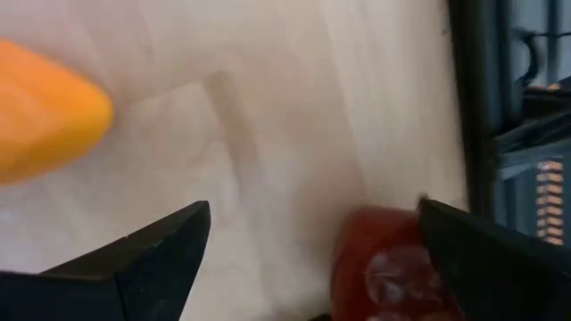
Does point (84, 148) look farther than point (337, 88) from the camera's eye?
No

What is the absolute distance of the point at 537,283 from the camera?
0.203ft

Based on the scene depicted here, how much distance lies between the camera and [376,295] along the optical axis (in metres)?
0.110

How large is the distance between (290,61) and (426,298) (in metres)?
0.109

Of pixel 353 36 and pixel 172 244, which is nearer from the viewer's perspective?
pixel 172 244

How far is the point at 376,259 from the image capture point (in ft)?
0.368

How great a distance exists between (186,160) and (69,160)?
4.6 centimetres

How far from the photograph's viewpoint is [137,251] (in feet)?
0.217

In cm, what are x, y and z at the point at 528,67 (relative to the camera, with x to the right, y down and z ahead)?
(12.3, -4.8, 14.4)

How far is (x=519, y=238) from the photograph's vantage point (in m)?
0.072

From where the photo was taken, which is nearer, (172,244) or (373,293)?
(172,244)

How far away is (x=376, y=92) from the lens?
14.3 centimetres

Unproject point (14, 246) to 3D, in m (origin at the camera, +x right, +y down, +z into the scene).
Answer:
(-0.119, 0.037, 0.125)

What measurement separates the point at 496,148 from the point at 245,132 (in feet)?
0.416

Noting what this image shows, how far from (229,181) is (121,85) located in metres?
0.061

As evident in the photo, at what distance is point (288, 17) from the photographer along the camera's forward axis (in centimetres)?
12.4

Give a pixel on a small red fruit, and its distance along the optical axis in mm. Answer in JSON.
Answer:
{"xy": [375, 276], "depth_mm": 111}

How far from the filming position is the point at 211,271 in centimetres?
15.1
